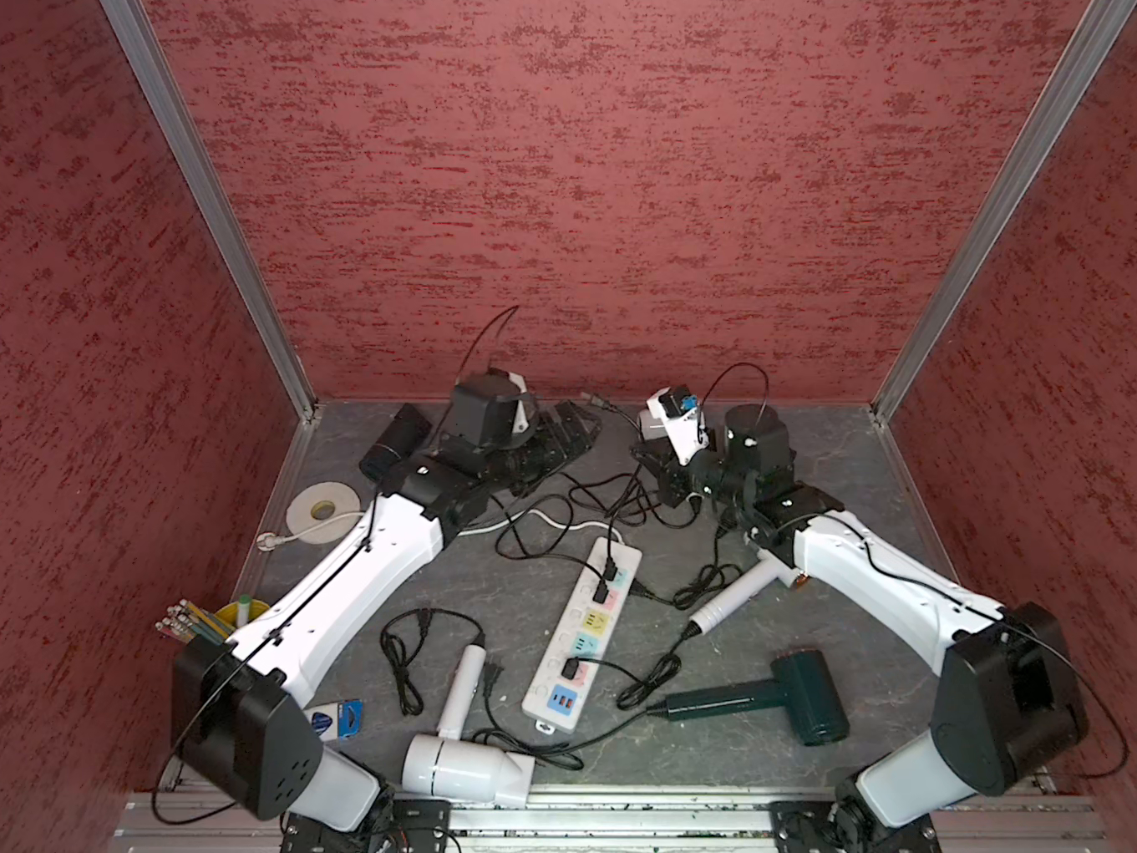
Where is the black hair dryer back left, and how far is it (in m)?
(385, 459), 1.074 m
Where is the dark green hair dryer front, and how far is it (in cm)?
(801, 678), 83.5 cm
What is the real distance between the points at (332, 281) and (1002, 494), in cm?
114.8
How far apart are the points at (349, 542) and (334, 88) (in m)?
0.659
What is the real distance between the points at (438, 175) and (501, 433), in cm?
50.7
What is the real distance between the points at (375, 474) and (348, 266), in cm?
35.9
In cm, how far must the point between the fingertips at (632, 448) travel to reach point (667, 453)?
9.0
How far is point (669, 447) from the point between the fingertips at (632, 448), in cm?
9.9
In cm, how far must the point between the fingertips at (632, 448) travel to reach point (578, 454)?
16.6
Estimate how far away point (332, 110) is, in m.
0.832
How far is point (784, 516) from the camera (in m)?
0.619
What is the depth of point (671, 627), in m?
0.934
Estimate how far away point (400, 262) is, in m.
1.016
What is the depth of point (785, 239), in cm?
97.7
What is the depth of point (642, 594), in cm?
95.1
